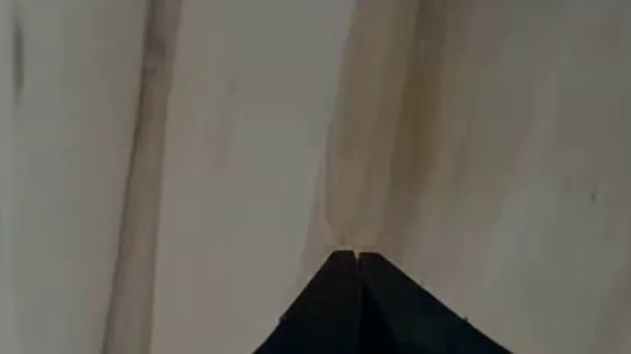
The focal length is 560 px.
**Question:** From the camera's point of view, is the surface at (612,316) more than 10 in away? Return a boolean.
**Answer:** false

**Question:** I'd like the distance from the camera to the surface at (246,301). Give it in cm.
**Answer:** 17.3 cm

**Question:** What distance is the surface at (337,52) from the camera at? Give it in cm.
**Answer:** 14.6 cm

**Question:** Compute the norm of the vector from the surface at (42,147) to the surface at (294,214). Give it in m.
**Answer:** 0.081 m

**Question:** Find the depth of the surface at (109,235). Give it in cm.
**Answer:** 17.6 cm

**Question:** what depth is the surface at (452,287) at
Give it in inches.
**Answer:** 6.2 in

